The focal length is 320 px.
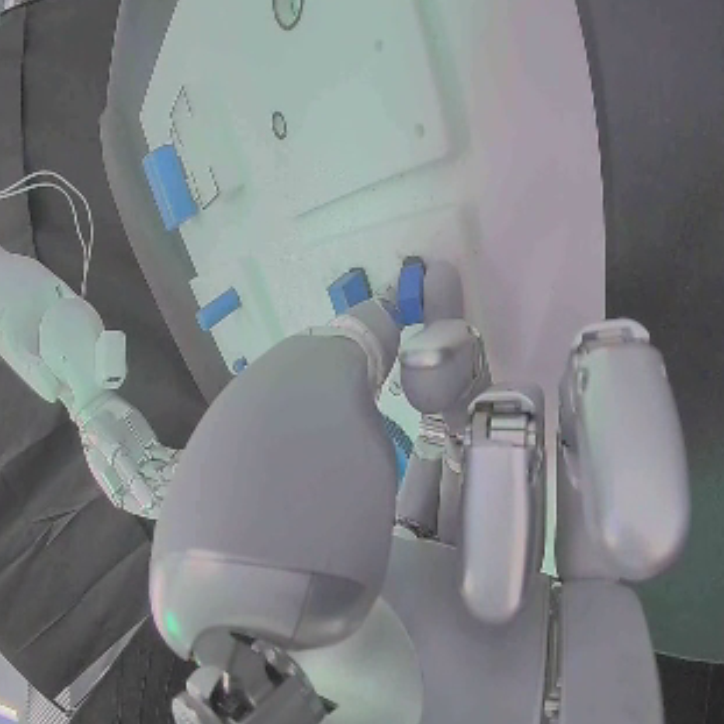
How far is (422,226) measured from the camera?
12.3 cm

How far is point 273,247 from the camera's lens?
21.3cm

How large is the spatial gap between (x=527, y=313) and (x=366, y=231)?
0.078m

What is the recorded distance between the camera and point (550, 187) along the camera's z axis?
0.090 m

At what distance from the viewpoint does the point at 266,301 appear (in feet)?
0.822

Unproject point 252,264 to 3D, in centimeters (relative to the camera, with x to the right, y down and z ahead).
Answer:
(-8.8, -6.2, 23.9)

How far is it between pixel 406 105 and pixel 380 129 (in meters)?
0.014

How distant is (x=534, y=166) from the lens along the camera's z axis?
3.53 inches

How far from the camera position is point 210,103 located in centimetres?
16.9

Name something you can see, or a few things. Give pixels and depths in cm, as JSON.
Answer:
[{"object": "board", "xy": [378, 73], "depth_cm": 10.1}]

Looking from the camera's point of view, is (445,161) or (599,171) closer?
(599,171)

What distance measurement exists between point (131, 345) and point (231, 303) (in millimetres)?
973

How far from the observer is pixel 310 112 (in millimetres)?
129

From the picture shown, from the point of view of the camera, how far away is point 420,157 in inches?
4.24

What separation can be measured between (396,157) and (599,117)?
0.076 m

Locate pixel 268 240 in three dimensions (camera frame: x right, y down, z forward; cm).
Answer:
(-6.7, -6.9, 21.4)

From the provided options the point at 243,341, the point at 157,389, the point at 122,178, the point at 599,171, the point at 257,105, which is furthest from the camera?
the point at 157,389

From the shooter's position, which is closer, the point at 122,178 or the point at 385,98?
the point at 385,98
